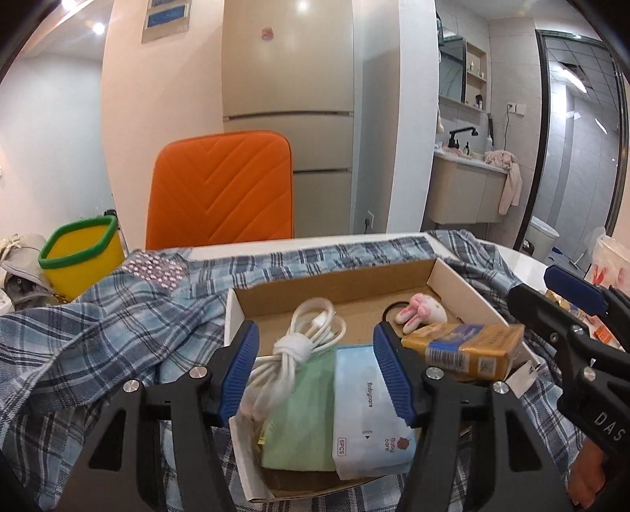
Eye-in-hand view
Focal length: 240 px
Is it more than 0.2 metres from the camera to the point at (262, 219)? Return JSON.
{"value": true}
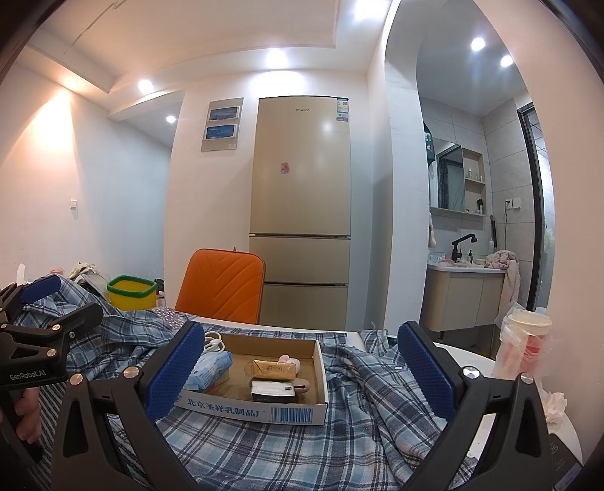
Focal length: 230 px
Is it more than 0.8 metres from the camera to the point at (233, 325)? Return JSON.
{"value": false}
